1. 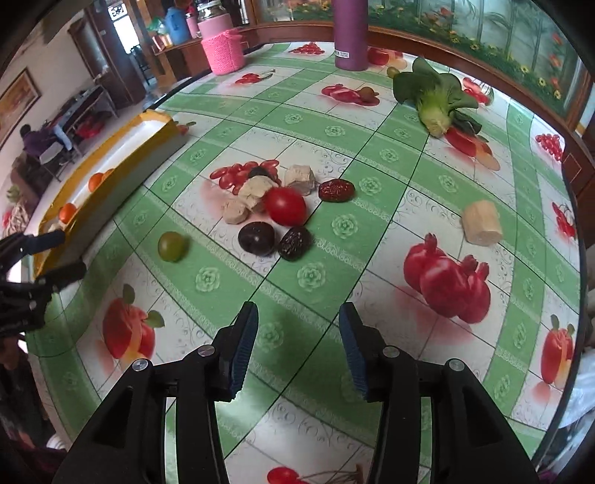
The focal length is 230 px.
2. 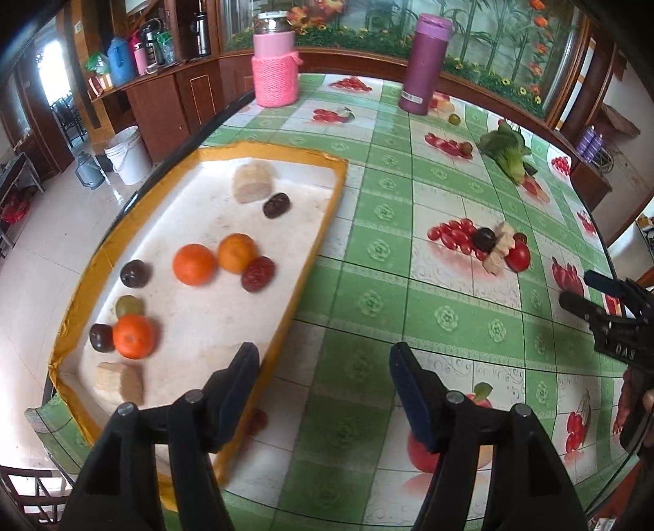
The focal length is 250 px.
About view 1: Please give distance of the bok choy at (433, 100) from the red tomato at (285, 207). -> ~23 cm
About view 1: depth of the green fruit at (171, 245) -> ~17 cm
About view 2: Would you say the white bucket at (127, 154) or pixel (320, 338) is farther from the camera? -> the white bucket at (127, 154)
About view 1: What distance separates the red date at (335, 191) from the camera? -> ~18 cm
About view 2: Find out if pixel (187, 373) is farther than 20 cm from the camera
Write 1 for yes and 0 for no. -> 0
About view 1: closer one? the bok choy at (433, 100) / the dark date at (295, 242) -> the dark date
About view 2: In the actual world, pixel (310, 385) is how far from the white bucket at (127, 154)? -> ~187 cm
